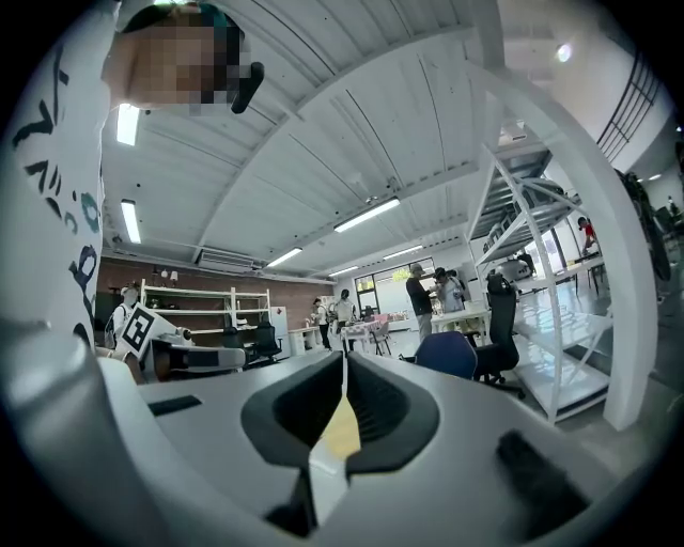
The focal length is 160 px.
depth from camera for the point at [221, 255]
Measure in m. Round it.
3.4
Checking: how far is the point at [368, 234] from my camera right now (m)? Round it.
4.1
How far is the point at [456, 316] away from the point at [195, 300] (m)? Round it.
5.6
